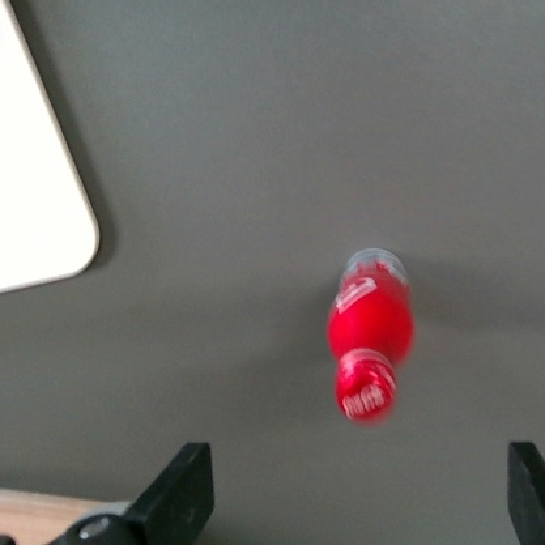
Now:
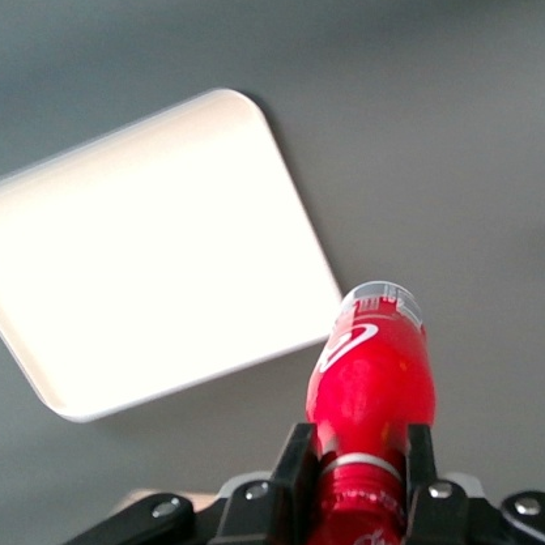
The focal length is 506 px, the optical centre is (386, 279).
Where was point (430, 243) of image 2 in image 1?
[190, 144]
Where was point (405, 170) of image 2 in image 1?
[159, 31]
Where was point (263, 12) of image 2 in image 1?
out of view
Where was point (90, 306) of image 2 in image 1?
out of view
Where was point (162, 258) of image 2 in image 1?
out of view
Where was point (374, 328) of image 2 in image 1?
moved
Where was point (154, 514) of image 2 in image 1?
on the gripper
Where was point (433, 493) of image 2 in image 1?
on the gripper
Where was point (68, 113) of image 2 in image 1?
out of view
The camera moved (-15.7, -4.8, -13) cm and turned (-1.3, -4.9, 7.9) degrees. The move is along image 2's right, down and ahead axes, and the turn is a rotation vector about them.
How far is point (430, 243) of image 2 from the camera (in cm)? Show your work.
In image 1: (190, 144)
Lens distortion: small
Without the rotation = (190, 144) rotated by (1.3, 4.9, -7.9) degrees = (220, 161)
Disparity in x = 220 - 430 = -210 px
Pixels from centre = 220 - 386 = -166 px
Depth = (focal length × move right - pixels from centre × move ahead) / disparity = (506 × (-15.7) - (-166) × (-13)) / (-210) = (-7944.2 - 2158) / (-210) = -10102.2 / (-210) = 48.1 cm
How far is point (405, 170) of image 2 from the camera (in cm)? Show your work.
In image 1: (159, 31)
Lens distortion: small
Without the rotation = (159, 31) rotated by (1.3, 4.9, -7.9) degrees = (176, 56)
Disparity in x = 176 - 405 = -229 px
Pixels from centre = 176 - 386 = -210 px
Depth = (focal length × move right - pixels from centre × move ahead) / disparity = (506 × (-15.7) - (-210) × (-13)) / (-229) = (-7944.2 - 2730) / (-229) = -10674.2 / (-229) = 46.6 cm
